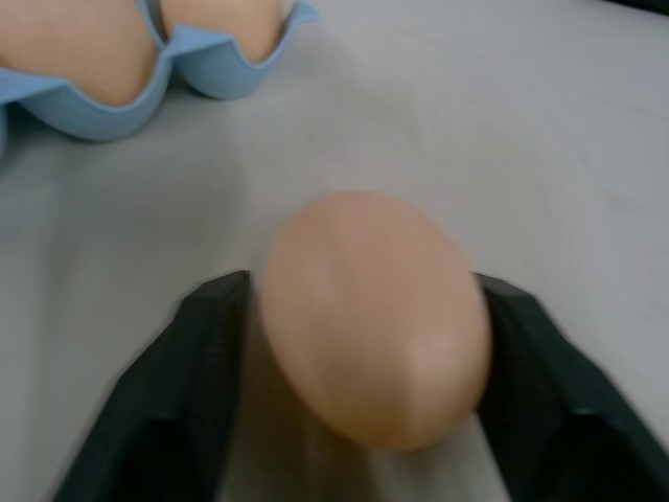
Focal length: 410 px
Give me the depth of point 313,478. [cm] 8.0 centimetres
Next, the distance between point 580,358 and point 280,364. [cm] 5.1 centimetres
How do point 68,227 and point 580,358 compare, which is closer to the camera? point 580,358
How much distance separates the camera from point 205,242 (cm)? 11.3 centimetres
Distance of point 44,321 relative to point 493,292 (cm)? 9.9 centimetres
